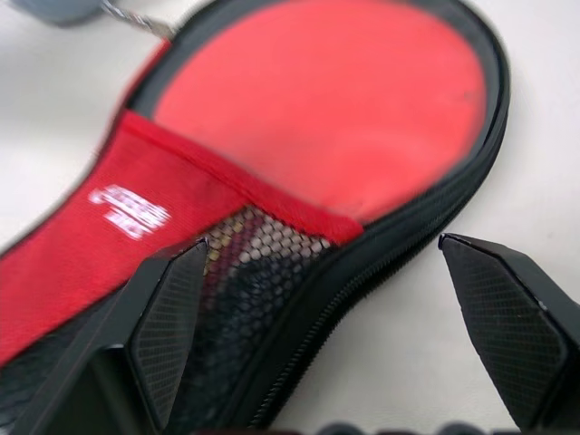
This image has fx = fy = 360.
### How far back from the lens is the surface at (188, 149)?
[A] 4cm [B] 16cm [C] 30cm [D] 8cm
[B]

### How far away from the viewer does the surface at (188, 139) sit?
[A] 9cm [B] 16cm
[B]

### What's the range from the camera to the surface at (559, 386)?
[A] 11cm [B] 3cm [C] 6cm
[C]

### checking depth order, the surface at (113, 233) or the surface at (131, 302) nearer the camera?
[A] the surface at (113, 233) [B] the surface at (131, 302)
[B]

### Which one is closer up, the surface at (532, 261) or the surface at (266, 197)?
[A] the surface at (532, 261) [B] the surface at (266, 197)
[A]

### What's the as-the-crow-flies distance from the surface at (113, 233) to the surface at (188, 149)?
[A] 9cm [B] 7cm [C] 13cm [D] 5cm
[D]

